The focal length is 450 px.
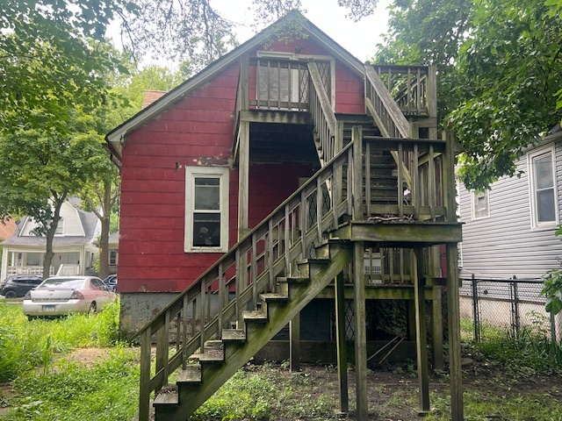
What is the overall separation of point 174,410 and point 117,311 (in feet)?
22.5

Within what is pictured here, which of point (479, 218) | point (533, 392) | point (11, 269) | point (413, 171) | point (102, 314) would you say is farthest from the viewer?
point (11, 269)

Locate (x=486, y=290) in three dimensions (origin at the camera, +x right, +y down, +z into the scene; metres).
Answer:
(5.99, 2.34, 13.01)

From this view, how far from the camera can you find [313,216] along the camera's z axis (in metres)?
10.3

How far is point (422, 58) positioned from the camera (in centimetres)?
1075

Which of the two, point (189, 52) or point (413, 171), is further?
point (189, 52)

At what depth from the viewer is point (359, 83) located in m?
11.2

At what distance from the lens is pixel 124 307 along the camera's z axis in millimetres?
9711

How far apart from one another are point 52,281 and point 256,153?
8.58 m

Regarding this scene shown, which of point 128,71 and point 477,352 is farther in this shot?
point 477,352

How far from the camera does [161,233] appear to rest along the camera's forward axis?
1002 centimetres

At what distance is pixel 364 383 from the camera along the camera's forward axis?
4.70 meters

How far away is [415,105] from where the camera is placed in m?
8.32

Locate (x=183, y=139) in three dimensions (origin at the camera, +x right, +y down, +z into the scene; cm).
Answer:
(-224, -165, 1034)

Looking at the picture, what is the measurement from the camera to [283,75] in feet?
37.5

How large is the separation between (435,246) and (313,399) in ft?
11.0

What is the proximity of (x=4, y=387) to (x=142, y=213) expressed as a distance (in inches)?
175

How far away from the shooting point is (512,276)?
41.6 ft

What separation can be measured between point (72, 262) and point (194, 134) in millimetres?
31728

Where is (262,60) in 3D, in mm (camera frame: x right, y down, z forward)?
(-301, -2520, 7484)

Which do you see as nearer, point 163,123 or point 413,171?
point 413,171

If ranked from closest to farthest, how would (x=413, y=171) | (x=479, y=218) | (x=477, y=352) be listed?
1. (x=413, y=171)
2. (x=477, y=352)
3. (x=479, y=218)

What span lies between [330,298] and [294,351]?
1210 mm
